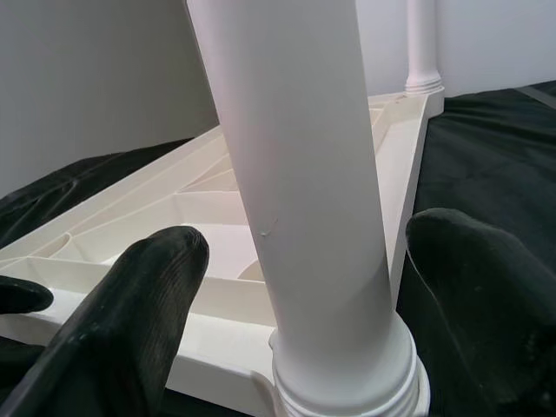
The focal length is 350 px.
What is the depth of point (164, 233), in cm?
8.6
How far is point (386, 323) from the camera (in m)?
0.095
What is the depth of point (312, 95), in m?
0.074
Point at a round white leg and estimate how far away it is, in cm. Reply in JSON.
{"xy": [296, 173], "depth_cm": 7.7}
